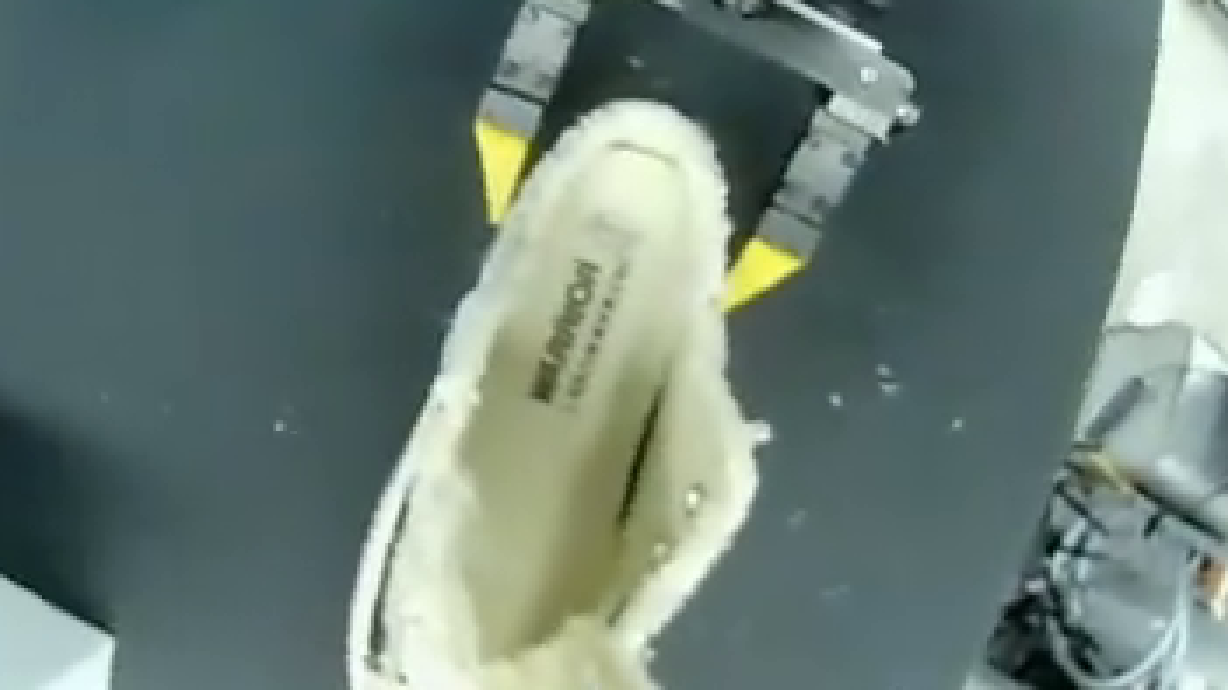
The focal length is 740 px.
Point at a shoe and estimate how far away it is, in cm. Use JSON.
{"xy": [586, 432], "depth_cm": 26.4}
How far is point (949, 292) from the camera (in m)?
0.284
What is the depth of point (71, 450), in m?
0.266
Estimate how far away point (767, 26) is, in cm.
18.9
